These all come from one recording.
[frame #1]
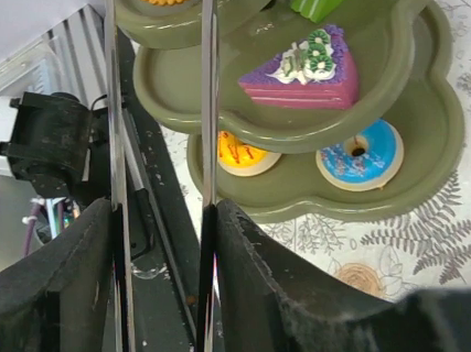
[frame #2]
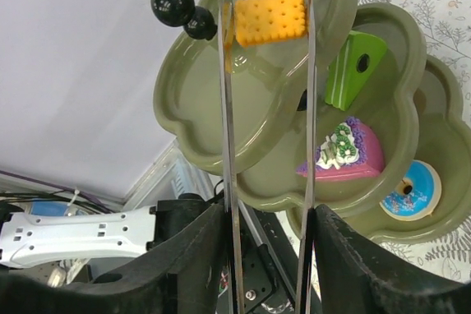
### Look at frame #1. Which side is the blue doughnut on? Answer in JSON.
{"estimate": "right"}

